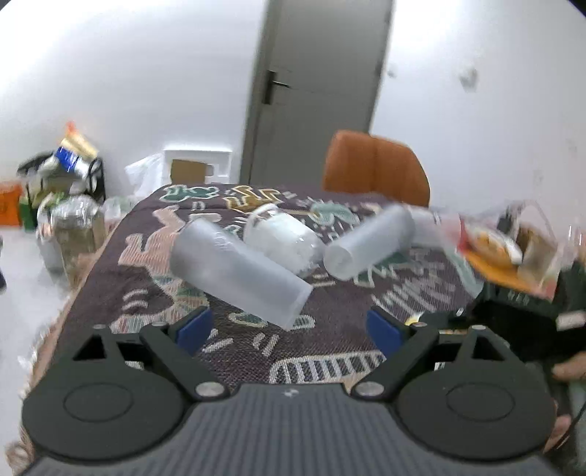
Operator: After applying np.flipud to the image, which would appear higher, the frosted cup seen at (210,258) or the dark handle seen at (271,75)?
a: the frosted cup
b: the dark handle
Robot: a
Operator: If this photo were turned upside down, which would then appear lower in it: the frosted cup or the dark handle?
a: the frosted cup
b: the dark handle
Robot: b
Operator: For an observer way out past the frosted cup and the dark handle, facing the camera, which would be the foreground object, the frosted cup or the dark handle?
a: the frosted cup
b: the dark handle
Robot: b
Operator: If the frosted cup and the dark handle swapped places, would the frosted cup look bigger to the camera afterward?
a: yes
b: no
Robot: b
